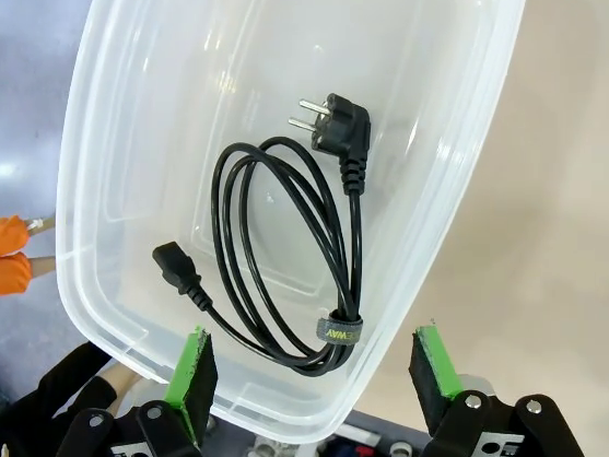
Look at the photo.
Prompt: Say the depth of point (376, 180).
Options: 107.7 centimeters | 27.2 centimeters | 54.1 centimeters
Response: 27.2 centimeters

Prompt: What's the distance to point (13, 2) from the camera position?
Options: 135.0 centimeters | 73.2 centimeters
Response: 135.0 centimeters

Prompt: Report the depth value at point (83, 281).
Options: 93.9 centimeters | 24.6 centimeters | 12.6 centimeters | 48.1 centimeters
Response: 24.6 centimeters

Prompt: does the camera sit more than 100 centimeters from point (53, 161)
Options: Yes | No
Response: Yes

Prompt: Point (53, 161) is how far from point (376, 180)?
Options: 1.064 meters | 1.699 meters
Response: 1.699 meters

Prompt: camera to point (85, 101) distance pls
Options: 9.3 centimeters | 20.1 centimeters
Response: 20.1 centimeters

